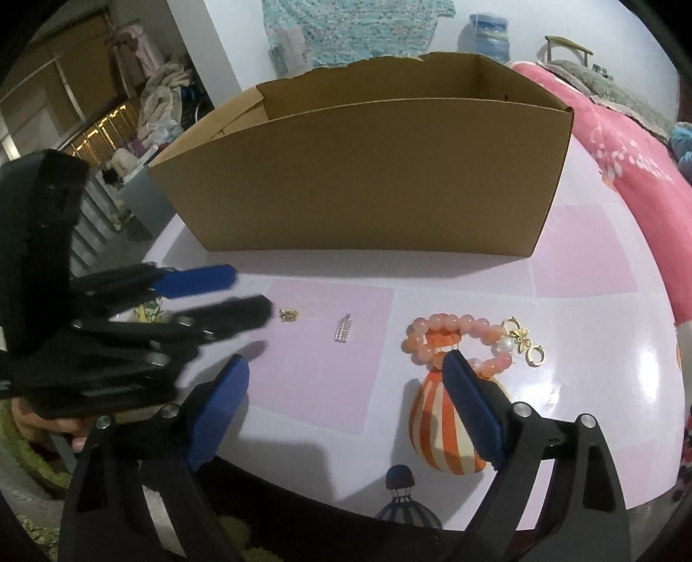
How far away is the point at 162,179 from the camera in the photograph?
0.557ft

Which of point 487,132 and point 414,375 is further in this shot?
point 414,375

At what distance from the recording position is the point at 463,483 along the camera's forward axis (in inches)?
3.80

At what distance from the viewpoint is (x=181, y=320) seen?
0.329 feet

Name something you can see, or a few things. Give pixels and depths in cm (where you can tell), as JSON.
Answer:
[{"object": "silver pendant", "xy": [344, 331], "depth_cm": 16.5}, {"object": "orange bead bracelet", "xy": [437, 323]}, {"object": "painted striped balloon", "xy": [446, 428], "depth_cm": 11.6}, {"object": "open cardboard box", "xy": [368, 173], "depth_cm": 13.7}, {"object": "small gold chain", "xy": [288, 314]}, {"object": "grey panel", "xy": [138, 195], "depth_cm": 106.0}]

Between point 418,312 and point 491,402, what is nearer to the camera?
point 491,402

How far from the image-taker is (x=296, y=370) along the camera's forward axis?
0.517ft

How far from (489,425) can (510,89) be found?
0.224 meters

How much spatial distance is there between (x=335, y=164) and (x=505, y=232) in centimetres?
11.5

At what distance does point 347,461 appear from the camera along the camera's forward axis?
0.119m

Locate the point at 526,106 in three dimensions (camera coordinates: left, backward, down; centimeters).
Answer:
(-8.3, -7.8, -8.1)

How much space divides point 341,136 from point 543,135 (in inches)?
4.08

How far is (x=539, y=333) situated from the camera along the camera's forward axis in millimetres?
128

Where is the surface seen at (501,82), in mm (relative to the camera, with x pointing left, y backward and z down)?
(-135, -146, -174)

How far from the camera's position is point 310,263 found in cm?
20.5

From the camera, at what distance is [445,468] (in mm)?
104

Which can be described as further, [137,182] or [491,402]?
[137,182]

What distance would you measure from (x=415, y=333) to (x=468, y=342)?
32 mm
